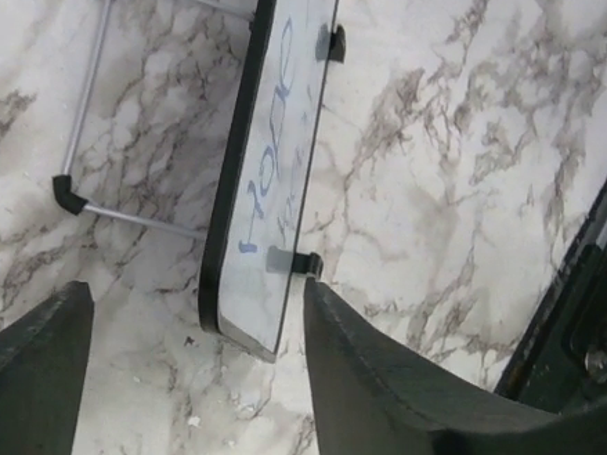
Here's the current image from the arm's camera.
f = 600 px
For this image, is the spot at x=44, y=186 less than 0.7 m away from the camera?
Yes
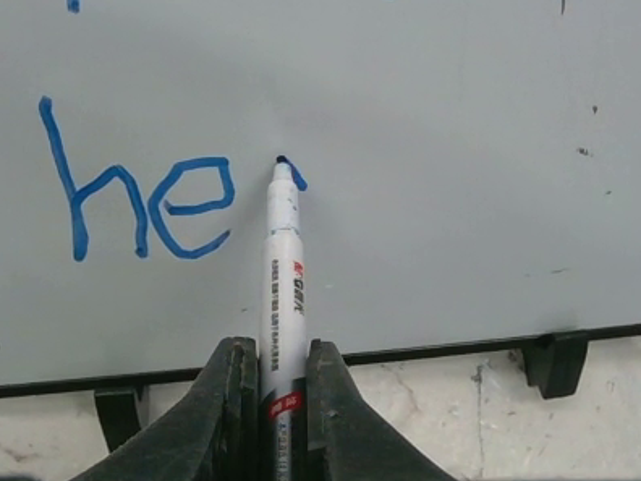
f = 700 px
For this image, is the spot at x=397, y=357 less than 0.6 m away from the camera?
Yes
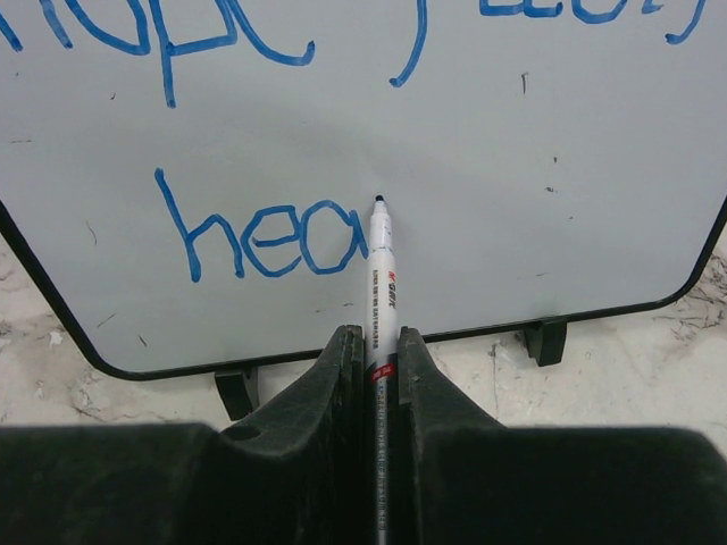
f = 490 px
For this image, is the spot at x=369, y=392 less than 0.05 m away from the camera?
No
